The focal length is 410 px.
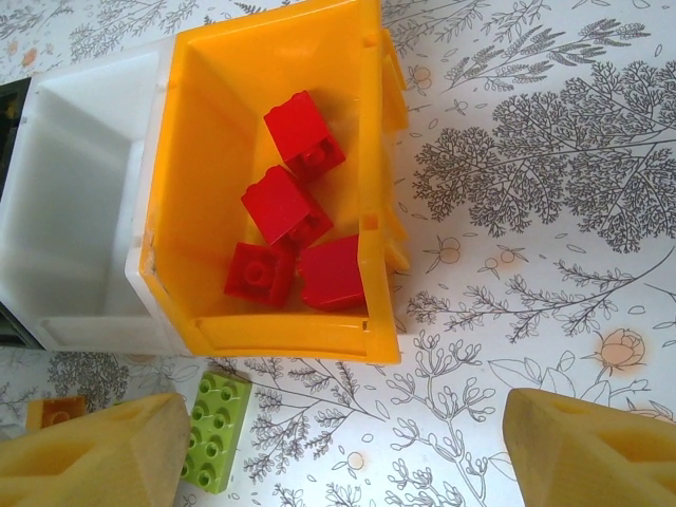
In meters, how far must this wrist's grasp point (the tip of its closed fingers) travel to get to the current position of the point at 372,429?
0.144

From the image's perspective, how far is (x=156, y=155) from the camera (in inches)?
8.51

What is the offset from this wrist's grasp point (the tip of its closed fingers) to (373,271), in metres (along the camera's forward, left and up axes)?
(0.075, -0.012, 0.028)

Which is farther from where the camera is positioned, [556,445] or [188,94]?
[188,94]

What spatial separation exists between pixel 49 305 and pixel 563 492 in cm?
30.4

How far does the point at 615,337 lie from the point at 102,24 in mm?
491

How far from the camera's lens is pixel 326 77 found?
248mm

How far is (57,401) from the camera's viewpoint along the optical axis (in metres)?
0.276

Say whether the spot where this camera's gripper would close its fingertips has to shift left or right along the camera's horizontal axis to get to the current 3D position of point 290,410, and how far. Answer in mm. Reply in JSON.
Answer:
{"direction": "left", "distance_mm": 31}

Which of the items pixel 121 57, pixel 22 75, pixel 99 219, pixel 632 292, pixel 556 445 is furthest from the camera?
pixel 22 75

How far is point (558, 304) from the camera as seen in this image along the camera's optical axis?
20.7 centimetres

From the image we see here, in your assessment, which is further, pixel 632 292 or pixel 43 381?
pixel 43 381

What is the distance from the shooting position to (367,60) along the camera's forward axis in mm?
187

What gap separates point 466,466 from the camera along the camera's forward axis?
0.668 feet

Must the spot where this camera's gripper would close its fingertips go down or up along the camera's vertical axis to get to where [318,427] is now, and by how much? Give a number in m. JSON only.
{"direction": "down", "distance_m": 0.063}

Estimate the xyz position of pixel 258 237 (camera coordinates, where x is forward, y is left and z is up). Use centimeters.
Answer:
(27.1, 5.4, 1.1)

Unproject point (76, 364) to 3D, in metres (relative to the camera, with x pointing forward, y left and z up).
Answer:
(0.305, 0.198, -0.084)

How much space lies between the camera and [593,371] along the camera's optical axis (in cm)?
19.5

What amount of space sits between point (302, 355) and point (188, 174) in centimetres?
11.5

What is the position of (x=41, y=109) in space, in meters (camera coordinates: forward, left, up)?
(0.270, 0.198, 0.095)

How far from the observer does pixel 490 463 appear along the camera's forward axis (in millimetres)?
200

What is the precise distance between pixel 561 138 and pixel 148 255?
8.91 inches

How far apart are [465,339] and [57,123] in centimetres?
29.9

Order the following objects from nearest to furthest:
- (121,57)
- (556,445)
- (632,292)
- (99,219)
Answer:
(556,445)
(632,292)
(121,57)
(99,219)

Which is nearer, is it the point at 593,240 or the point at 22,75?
the point at 593,240

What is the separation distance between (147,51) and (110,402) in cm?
23.4

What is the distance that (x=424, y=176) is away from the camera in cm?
24.7
